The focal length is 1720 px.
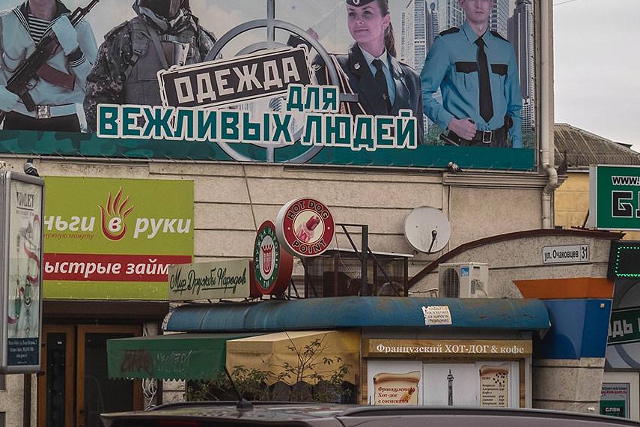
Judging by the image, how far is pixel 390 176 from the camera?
27913mm

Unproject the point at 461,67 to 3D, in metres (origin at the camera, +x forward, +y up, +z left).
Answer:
(28.38, 2.41, -2.34)

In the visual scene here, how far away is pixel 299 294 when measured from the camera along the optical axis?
26.4 m

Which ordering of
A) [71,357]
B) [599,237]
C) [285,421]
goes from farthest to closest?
[71,357], [599,237], [285,421]

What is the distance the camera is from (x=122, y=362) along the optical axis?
76.9ft

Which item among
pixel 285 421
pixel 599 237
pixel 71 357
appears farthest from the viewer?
pixel 71 357

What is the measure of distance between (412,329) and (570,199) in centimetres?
3525

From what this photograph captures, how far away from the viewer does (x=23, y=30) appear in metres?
25.5

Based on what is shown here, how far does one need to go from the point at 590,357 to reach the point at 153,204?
754cm

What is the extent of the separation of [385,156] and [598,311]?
6678mm

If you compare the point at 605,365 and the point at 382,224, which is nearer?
the point at 605,365

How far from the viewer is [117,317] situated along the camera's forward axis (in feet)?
86.7

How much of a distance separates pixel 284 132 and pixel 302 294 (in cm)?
268

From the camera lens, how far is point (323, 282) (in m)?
26.1

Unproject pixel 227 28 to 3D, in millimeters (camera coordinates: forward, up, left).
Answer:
(26756, 2890, 1441)

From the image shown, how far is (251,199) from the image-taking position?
26.9 m

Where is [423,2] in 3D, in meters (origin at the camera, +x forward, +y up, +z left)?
(28.13, 3.46, -1.70)

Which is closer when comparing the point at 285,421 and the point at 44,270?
the point at 285,421

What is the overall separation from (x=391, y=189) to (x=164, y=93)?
4.16m

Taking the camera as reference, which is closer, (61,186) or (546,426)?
(546,426)

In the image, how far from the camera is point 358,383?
21.1 metres

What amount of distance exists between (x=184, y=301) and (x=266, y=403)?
1682 cm

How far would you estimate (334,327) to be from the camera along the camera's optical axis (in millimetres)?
21233
